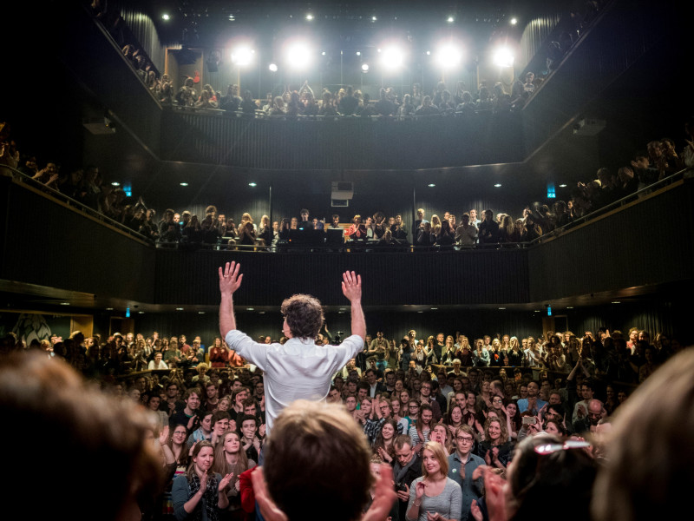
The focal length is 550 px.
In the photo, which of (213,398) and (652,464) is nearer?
(652,464)

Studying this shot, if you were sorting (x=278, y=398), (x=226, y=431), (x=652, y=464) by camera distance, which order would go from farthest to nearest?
(x=226, y=431) → (x=278, y=398) → (x=652, y=464)

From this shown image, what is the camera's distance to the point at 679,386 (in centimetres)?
72

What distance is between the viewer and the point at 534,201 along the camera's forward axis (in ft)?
65.3

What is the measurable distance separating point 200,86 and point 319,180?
626cm

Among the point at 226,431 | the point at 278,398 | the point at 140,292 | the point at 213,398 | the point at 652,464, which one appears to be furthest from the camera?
the point at 140,292

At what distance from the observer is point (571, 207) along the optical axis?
13.1 meters

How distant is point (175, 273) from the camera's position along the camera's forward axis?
15117 millimetres

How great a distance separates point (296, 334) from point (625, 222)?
907cm

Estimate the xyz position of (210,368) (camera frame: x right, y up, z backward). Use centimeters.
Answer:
(-329, -260, -1321)

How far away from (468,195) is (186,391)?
541 inches

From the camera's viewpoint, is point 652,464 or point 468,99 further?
point 468,99

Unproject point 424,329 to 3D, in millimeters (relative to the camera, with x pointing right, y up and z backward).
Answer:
(2707, -2405, -19156)

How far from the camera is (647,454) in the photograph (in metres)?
0.71

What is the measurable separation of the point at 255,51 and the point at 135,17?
4.67 meters

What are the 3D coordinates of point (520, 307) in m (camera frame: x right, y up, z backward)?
(5.39, -1.47, -17.11)

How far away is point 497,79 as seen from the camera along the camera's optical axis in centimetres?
1986

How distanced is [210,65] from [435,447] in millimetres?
16417

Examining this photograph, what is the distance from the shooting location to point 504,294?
1544 cm

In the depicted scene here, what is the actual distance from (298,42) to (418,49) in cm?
417

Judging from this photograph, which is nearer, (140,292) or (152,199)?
(140,292)

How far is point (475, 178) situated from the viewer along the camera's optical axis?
59.2ft

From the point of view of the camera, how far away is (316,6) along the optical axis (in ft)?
57.3
